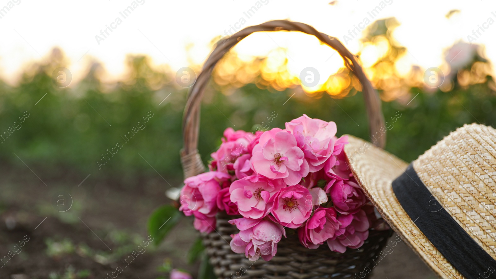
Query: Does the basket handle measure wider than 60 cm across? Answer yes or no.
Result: No
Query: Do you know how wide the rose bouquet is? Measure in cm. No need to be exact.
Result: 21 cm
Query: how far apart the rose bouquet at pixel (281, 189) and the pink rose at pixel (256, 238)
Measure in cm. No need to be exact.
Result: 6 cm
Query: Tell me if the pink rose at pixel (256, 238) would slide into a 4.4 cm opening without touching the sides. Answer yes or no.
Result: No
